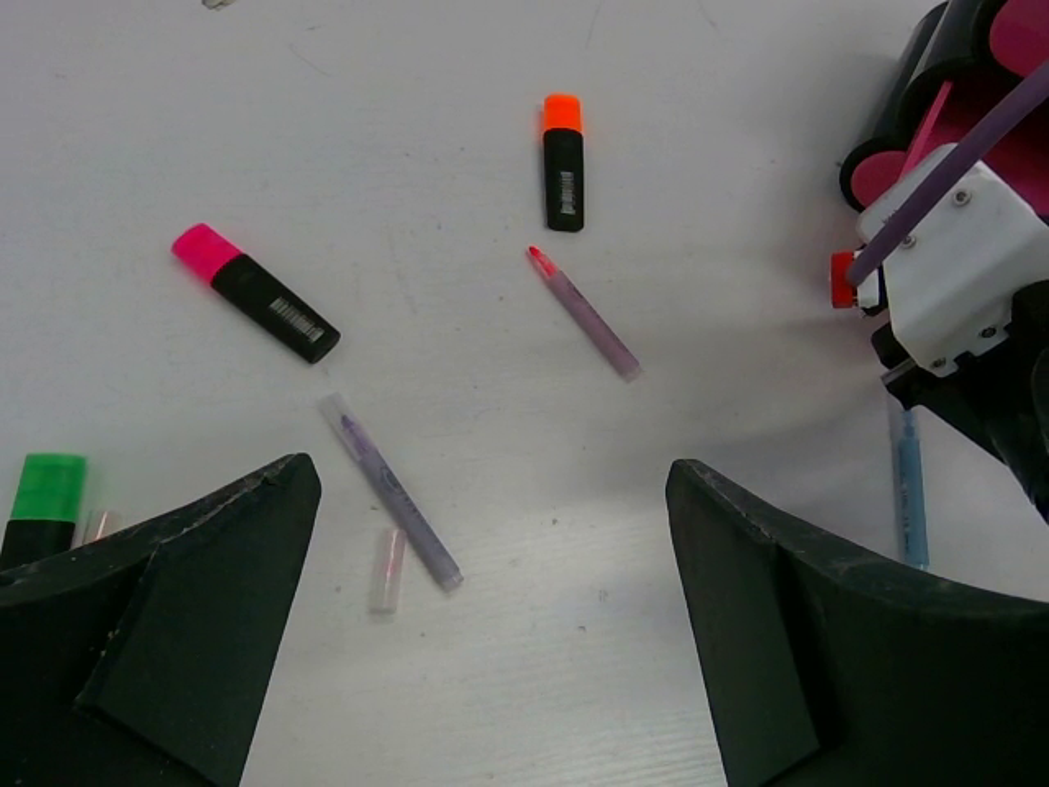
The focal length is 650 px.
Q: Can you estimate how far the purple pen seen at x=584, y=315 is from the pink-capped highlighter seen at x=208, y=254? Round it. Spell it out.
A: Twenty-two centimetres.
Q: Next: overall length of the pink-capped highlighter seen at x=208, y=254. Round it. Spell it out.
A: Eleven centimetres.
Q: Ranking the orange-capped highlighter seen at x=563, y=113 and the pink-capped highlighter seen at x=208, y=254 by distance from the camera, which comes out farther?
A: The orange-capped highlighter.
